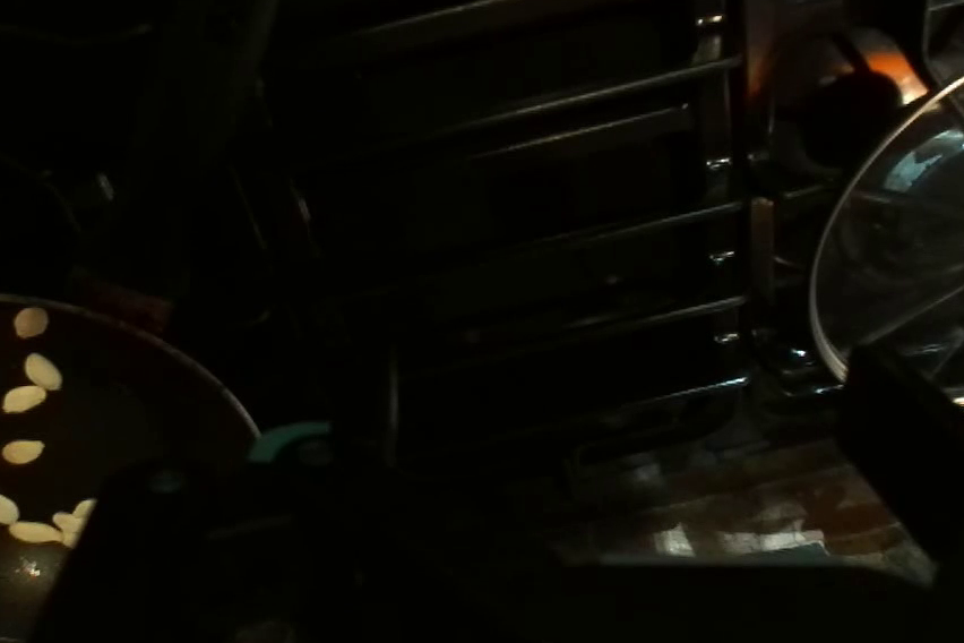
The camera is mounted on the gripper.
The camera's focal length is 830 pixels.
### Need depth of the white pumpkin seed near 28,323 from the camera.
I'd estimate 34.7 centimetres.

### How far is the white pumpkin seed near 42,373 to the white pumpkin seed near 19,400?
The distance is about 2.0 centimetres.

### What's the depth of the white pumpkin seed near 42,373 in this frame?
The white pumpkin seed near 42,373 sits about 36.3 centimetres away.

